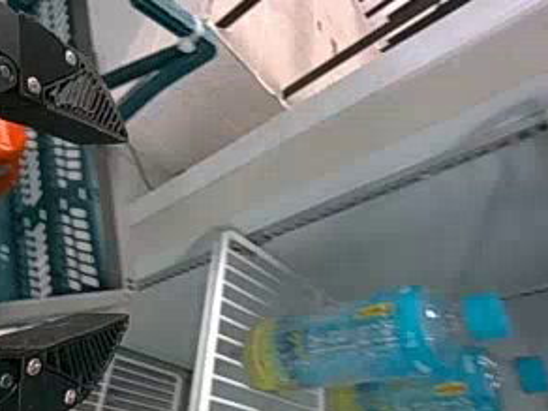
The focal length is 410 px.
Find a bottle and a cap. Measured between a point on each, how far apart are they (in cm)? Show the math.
Bottle: at (396, 334), depth: about 27.7 cm
Cap: at (487, 321), depth: about 26.7 cm
Difference across the image: about 5.7 cm
Depth difference = 27.7 - 26.7 = 1.0 cm
Distance = sqrt(difference across the image^2 + depth difference^2) = sqrt(5.7^2 + 1.0^2) = 5.8 cm
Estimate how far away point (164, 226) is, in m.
0.43
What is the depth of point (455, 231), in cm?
40.5
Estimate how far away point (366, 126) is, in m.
0.31
